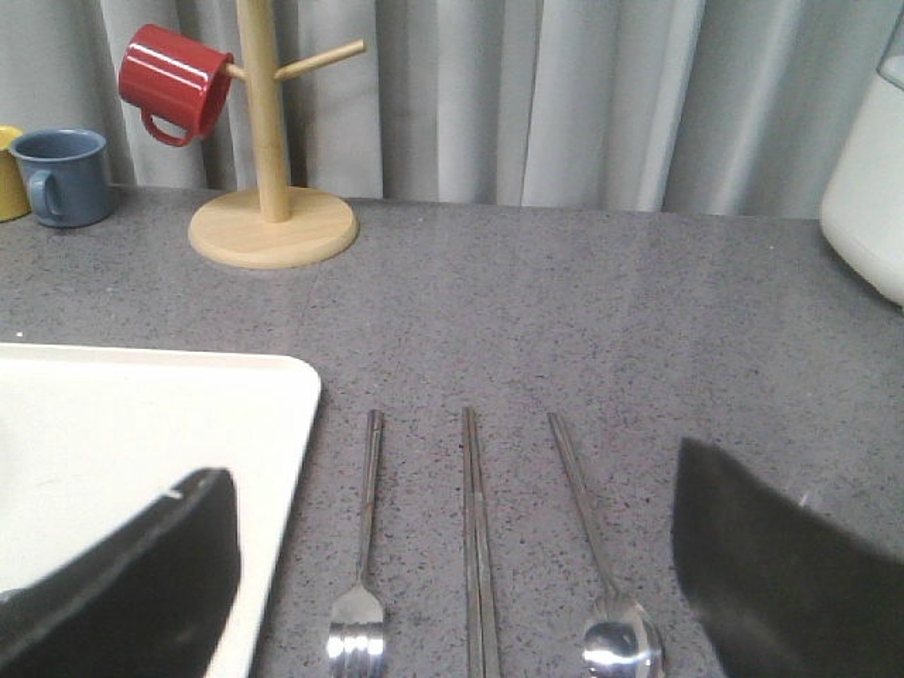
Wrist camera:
Using the camera on my hand, how far up or down is the spoon located at <623, 643> from where I point (centimetres)?
=> 18.1 down
how much do i slide the jaws over and up or down so they're lined up on the fork located at <356, 641>
[centimetres]
=> 4.5 to the left, 17.5 down
How much farther forward along the gripper's pointing direction is the spoon located at <623, 643> than the fingertips (centimetres)? Number only.
=> 15.3
Would a 30 cm advance of the TCP along its approach vector fall short of the fork located at <356, 641>? Write 1 for yes and 0 for no.
=> 0
Does the end effector need a leftward or rightward shift to align with the spoon located at <623, 643>?
=> right
